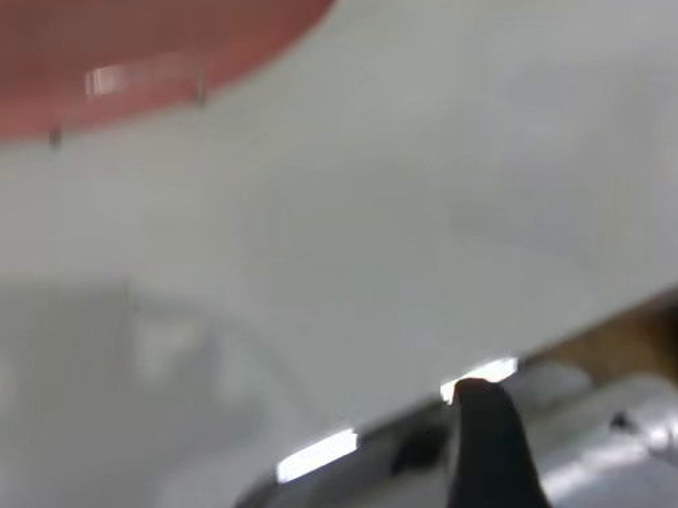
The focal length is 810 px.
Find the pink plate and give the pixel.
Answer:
[116, 37]

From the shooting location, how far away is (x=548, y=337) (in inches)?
20.93

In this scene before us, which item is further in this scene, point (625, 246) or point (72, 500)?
point (625, 246)

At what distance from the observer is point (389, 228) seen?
501 millimetres

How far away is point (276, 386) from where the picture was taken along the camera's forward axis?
0.47 metres

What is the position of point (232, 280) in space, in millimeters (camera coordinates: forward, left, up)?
(470, 62, -15)

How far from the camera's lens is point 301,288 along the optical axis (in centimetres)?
48.2

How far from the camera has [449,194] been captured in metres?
0.51

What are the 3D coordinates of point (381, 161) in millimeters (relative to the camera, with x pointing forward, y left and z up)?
(501, -26, 57)

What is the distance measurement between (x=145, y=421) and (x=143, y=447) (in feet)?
0.05

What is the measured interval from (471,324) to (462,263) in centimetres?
3.9

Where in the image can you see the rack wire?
(134, 77)

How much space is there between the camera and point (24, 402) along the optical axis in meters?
0.43

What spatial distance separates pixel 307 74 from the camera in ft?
1.61

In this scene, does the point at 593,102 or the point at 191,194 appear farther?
the point at 593,102

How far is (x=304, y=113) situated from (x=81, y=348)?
0.614 ft

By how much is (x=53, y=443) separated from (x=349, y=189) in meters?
0.22

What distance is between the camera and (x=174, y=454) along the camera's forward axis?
456 millimetres
